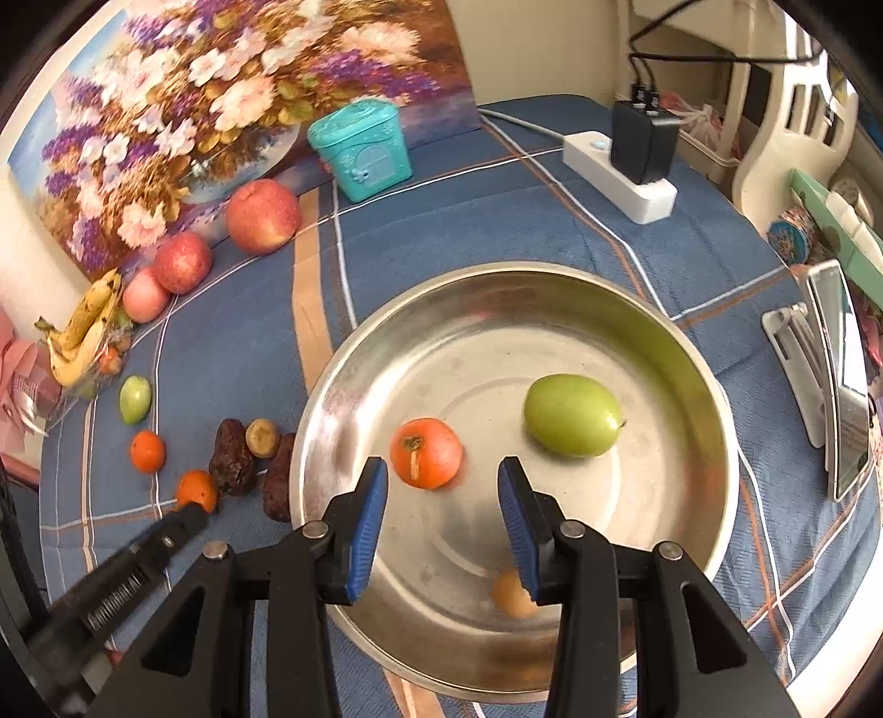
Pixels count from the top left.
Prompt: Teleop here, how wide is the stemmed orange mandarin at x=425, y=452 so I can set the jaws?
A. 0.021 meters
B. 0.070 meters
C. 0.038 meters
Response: C

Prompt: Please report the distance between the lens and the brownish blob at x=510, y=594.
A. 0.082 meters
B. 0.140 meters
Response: B

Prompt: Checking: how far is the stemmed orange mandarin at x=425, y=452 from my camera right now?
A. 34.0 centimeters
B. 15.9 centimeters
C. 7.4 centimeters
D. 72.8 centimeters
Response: B

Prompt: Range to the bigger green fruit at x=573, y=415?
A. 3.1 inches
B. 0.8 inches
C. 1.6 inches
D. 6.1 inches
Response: D

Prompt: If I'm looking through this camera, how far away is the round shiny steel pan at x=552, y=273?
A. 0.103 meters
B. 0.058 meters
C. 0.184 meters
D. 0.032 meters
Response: C

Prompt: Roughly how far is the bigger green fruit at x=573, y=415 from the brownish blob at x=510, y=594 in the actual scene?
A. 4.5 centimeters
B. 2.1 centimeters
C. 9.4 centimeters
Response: C

